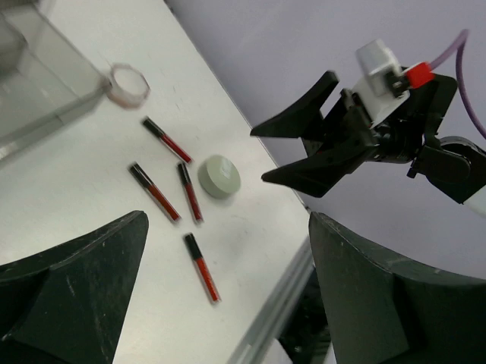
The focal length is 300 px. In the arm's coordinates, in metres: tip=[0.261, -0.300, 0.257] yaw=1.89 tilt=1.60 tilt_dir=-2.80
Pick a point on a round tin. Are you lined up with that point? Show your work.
Round tin: at (220, 176)
Spot straight below the gripper: (58, 323)
Offset right in the image ≈ 0.149 m
Offset up in the image ≈ 0.257 m
Image right, in the arm's axes = (cos(yaw), sin(yaw)) = (cos(1.89), sin(1.89)) = (-0.314, 0.949)
Image up, in the arm's axes = (-sin(yaw), cos(yaw)) = (-0.949, -0.314)
Move = offset right × image right + offset up × image up = 0.149 × (-0.314, 0.949) + 0.257 × (-0.949, -0.314) = (-0.291, 0.061) m
Target = tip + move = (0.261, -0.300) + (-0.291, 0.061) = (-0.030, -0.239) m
Length of the move = √((-0.291)² + 0.061²) = 0.297 m
Lined up (within 0.02 m)? 0.297 ≥ 0.02, so no
